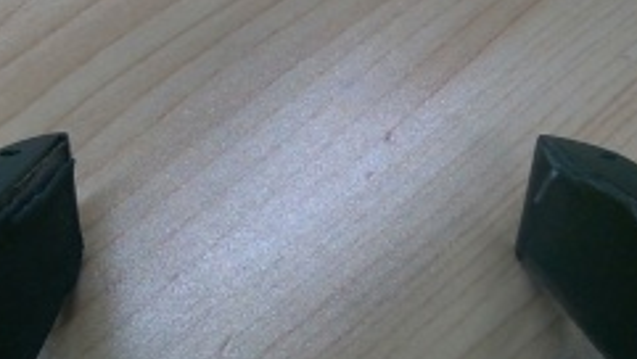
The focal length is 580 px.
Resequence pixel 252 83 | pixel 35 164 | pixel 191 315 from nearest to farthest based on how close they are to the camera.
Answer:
1. pixel 35 164
2. pixel 191 315
3. pixel 252 83

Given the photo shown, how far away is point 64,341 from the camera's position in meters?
0.09

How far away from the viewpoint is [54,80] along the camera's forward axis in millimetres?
114

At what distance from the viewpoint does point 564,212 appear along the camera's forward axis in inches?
3.46

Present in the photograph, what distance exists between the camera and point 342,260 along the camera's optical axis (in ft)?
0.35

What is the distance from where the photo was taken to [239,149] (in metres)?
0.11

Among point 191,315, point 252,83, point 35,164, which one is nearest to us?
point 35,164

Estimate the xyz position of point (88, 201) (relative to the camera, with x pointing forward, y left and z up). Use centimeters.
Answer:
(10.5, 4.4, -0.4)

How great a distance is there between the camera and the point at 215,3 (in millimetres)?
127

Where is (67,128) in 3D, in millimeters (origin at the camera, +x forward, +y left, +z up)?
(110, 50, 10)

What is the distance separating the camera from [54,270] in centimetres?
8.2

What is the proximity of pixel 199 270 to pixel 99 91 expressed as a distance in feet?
0.14

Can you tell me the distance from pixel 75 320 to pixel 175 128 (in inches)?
1.62

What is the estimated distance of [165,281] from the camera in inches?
3.95

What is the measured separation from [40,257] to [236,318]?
35mm

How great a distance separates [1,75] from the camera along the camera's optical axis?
113 millimetres

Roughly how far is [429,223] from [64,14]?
0.293 ft

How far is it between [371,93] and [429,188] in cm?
2.4

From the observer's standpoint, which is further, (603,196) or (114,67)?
(114,67)

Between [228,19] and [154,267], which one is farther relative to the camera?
[228,19]

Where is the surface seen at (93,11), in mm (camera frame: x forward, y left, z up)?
(123, 50, 37)

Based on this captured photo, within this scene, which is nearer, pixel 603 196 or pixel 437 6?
pixel 603 196

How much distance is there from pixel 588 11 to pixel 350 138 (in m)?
0.07
